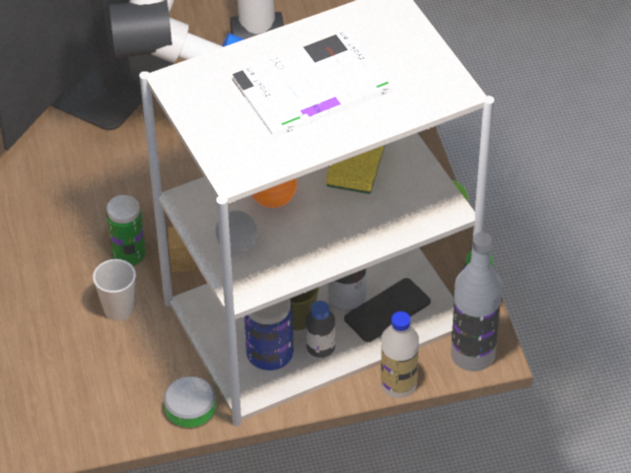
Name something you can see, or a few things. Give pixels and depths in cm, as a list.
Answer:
- jar [270,336]: 330.5 cm
- bottle [320,330]: 334.3 cm

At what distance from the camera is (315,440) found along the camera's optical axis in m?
4.176

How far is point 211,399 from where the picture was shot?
10.891ft

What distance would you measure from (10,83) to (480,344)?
3.060 ft

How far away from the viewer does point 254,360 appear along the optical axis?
3.368 meters

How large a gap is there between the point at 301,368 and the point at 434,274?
30.5 centimetres

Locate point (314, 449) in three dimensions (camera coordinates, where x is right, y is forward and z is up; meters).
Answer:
(-0.003, 4.162, -0.440)

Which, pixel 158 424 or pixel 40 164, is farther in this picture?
pixel 40 164

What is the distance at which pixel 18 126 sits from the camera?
3.590m

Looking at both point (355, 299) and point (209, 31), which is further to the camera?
point (209, 31)

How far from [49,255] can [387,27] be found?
2.662 feet

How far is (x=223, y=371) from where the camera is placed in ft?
11.104

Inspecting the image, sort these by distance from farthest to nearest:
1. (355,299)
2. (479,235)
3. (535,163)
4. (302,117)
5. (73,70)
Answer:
(535,163) > (73,70) > (355,299) > (479,235) > (302,117)

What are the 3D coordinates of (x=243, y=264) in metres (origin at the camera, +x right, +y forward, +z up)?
(-0.114, 3.178, -0.044)

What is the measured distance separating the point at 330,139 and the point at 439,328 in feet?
1.907

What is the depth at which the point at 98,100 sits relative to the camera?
12.452 ft

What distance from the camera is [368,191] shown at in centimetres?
326.6

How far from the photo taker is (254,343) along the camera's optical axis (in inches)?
131.12
